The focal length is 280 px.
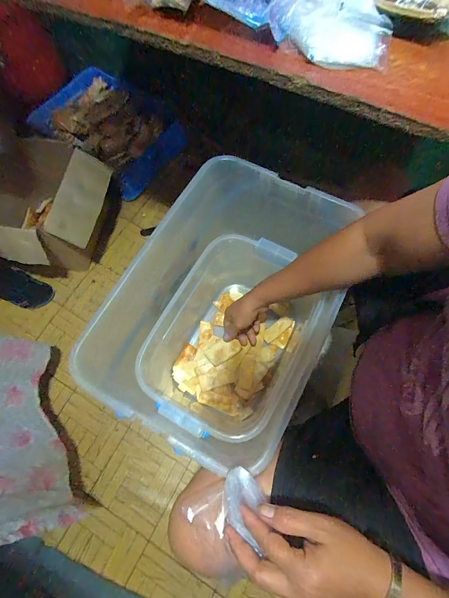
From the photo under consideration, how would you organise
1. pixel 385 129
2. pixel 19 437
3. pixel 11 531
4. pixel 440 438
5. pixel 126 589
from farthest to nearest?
pixel 126 589 > pixel 19 437 > pixel 11 531 > pixel 385 129 > pixel 440 438

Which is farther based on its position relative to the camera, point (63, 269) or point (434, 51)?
point (63, 269)

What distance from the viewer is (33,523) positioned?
53.2cm

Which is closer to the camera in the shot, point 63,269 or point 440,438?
point 440,438

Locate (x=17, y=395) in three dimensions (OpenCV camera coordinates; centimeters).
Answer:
(-55.7, 26.4, 77.7)

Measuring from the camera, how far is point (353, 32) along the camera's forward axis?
1.096 feet

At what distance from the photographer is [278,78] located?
13.50 inches

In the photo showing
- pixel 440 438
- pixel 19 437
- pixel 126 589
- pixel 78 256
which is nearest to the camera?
pixel 440 438

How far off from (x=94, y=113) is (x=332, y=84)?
3.598 feet

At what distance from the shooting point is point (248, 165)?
0.530 metres

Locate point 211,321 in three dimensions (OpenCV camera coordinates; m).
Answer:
(-0.027, 0.056, 0.663)

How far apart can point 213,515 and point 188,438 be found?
106mm

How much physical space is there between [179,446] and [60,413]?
0.729 metres

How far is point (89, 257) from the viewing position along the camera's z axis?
1051 mm

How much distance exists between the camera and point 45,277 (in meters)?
1.058

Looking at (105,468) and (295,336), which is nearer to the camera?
(295,336)

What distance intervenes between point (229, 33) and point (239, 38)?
0.55 inches

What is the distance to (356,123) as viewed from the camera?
0.342 metres

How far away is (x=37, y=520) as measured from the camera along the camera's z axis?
1.793 ft

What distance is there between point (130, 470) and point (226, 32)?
1.021 metres

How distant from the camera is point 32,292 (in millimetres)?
1047

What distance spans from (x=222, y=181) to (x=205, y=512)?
1.757ft

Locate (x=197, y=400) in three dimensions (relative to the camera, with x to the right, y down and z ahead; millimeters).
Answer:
(-56, 224, 606)
